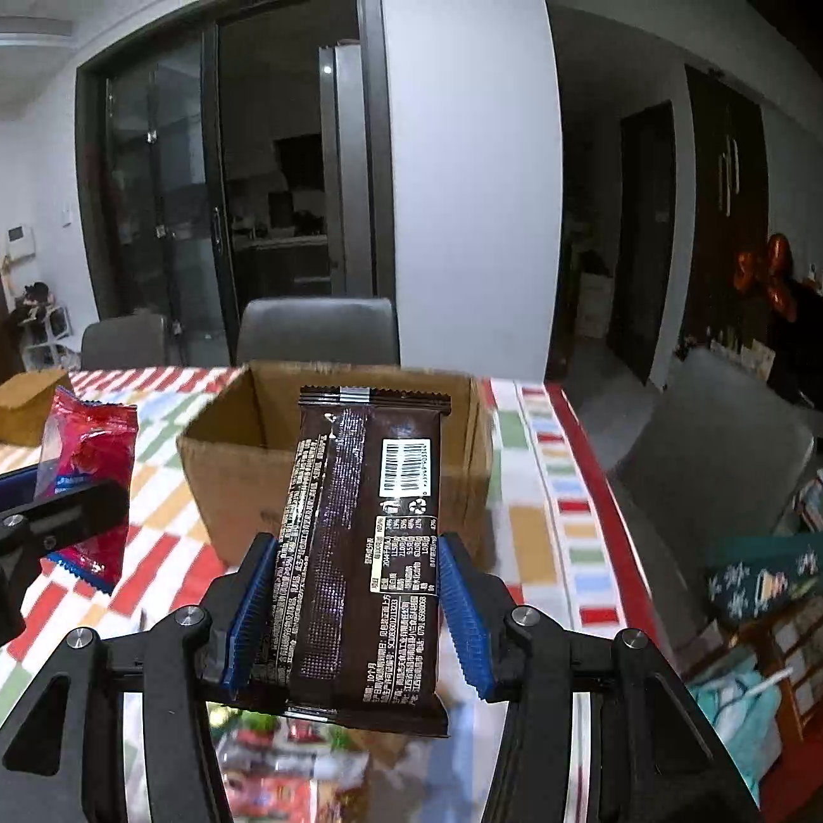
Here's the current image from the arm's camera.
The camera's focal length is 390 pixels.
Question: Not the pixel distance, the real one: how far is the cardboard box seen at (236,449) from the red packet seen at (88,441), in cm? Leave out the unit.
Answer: 14.9

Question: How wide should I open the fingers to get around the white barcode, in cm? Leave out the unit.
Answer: 1.6

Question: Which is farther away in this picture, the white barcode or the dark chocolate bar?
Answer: white barcode

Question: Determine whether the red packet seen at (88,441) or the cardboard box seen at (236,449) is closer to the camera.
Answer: red packet

